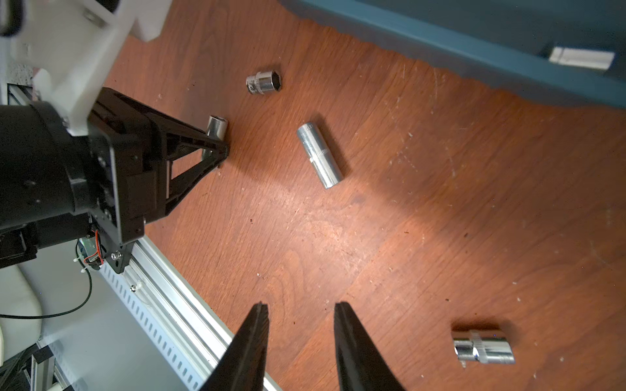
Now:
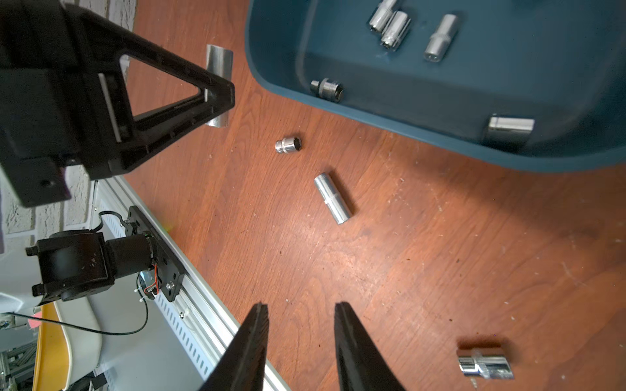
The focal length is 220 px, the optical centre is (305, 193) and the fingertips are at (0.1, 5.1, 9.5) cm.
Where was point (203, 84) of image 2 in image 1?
out of view
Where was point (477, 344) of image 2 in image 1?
[474, 325]
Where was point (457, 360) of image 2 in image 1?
[452, 342]
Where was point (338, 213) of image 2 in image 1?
[326, 175]
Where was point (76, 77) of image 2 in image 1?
out of view
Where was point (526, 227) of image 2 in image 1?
[555, 198]
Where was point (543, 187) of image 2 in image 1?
[588, 150]
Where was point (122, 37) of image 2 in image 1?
out of view
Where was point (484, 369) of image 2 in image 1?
[482, 354]
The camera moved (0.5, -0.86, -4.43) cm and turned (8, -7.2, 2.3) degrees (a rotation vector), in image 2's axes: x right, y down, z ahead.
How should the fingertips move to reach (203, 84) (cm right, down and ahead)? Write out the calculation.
Match in image 1: out of view, so can't triangulate
Estimated depth ≈ 13.5 cm
Right of the camera ≈ -6.2 cm
Down from the camera ≈ -6.3 cm
From the fingertips = (right, down, depth) - fingertips = (-6.2, -6.3, 13.5) - (0.1, 5.1, 9.5) = (-6.3, -11.4, 4.0) cm
Would closing now pinch that exact spot? no
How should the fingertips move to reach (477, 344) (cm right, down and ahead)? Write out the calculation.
Match in image 1: (474, 325)
Lens distortion: small
Corrected for the turn = (474, 325) rotated by (-8, 7.2, -2.3) degrees = (553, 383)
Disparity in x = 553 - 477 = 76 px
Pixels from centre = 553 - 305 = 248 px
Depth = (focal length * move right - pixels from centre * move ahead) / disparity = (220 * 0.5 - 248 * (-4.43)) / 76 = (110 - (-1098.64)) / 76 = 1208.64 / 76 = 15.9 cm
Right of the camera ≈ 12.5 cm
Down from the camera ≈ 10.2 cm
From the fingertips = (right, down, depth) - fingertips = (12.5, 10.2, 15.9) - (0.1, 5.1, 9.5) = (12.4, 5.1, 6.4) cm
Would closing now pinch that exact spot? no
